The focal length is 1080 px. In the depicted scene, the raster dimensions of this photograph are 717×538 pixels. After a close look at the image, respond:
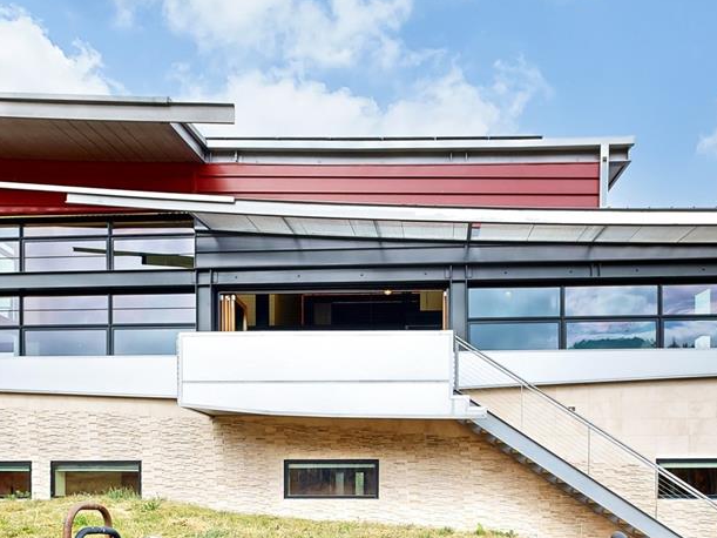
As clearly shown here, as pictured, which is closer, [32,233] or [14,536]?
[14,536]

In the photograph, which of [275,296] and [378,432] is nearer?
[378,432]

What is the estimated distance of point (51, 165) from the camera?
18.0m

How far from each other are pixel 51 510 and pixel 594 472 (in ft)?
24.2

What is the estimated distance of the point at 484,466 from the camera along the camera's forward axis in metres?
15.2

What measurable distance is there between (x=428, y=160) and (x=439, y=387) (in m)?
5.05

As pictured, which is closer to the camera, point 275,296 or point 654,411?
point 654,411

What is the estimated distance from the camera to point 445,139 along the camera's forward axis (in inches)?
706

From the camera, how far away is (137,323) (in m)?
17.3

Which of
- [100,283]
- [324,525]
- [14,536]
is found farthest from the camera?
[100,283]

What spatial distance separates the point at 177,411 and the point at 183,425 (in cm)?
22

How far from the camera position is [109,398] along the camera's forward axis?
15889 mm

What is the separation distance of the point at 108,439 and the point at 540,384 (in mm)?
6326

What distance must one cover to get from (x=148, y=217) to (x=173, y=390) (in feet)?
10.7

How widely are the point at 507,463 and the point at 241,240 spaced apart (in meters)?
5.24

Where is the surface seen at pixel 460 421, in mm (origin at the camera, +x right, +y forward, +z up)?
(1438, 15104, -2135)

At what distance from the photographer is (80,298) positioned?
17582 millimetres

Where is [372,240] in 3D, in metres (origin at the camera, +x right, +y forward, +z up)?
(0.22, 16.26, 0.43)

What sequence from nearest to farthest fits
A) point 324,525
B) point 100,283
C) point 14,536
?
point 14,536
point 324,525
point 100,283

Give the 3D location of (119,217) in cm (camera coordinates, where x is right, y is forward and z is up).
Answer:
(-386, 1750, 82)

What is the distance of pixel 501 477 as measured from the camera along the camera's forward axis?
15160 millimetres

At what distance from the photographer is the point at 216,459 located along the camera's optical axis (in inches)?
610

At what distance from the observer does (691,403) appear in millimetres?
15311
